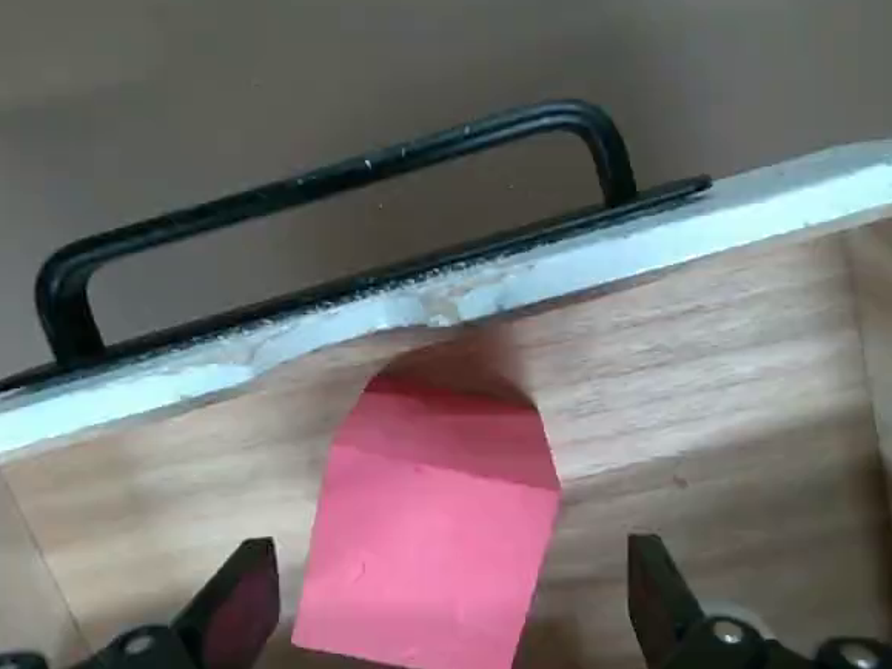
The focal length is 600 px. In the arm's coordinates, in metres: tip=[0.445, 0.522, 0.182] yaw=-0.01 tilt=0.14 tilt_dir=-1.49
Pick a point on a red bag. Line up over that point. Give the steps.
Red bag: pixel (430, 549)
Spot straight below the gripper: (457, 538)
Gap right in the image ~ -0.007 m
Gap up in the image ~ 0.002 m
Image right, in the arm's axes = (cos(yaw), sin(yaw)) = (cos(-0.01), sin(-0.01)) = (1.000, -0.010)
Image up, in the arm's axes = (-sin(yaw), cos(yaw)) = (0.010, 1.000)
Move = gap right * image right + gap up * image up = -0.007 * (1.000, -0.010) + 0.002 * (0.010, 1.000) = (-0.007, 0.002) m
Target = tip + move = (0.445, 0.522) + (-0.007, 0.002) = (0.438, 0.524) m
Length of the move = sqrt((-0.007)**2 + 0.002**2) = 0.007 m
Lined up to begin with (within 0.02 m)? 0.007 < 0.02, so yes
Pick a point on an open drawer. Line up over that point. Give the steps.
Open drawer: pixel (720, 358)
Spot straight below the gripper: (457, 538)
Gap right in the image ~ 0.089 m
Gap up in the image ~ 0.029 m
Image right, in the arm's axes = (cos(yaw), sin(yaw)) = (cos(-0.01), sin(-0.01)) = (1.000, -0.010)
Image up, in the arm's axes = (-sin(yaw), cos(yaw)) = (0.010, 1.000)
Move = gap right * image right + gap up * image up = 0.089 * (1.000, -0.010) + 0.029 * (0.010, 1.000) = (0.089, 0.028) m
Target = tip + move = (0.445, 0.522) + (0.089, 0.028) = (0.534, 0.550) m
Length of the move = sqrt(0.089**2 + 0.028**2) = 0.093 m
Lined up to begin with (within 0.02 m)? 0.093 >= 0.02, so no
